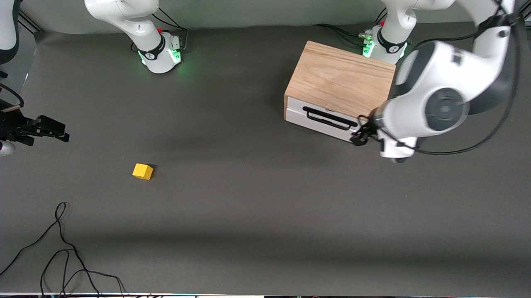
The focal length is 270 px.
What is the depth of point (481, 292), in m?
0.90
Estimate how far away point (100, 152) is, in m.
1.14
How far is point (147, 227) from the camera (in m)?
1.02
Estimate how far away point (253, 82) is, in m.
1.22
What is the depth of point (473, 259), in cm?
93.6
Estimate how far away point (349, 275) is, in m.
0.94
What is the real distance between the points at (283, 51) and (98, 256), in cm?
114.0
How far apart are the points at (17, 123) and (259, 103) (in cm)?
81.1
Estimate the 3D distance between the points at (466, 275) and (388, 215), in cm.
30.4
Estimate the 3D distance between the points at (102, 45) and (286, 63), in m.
0.92
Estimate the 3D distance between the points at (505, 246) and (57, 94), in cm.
193.0
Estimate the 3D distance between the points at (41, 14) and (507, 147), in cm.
210.5
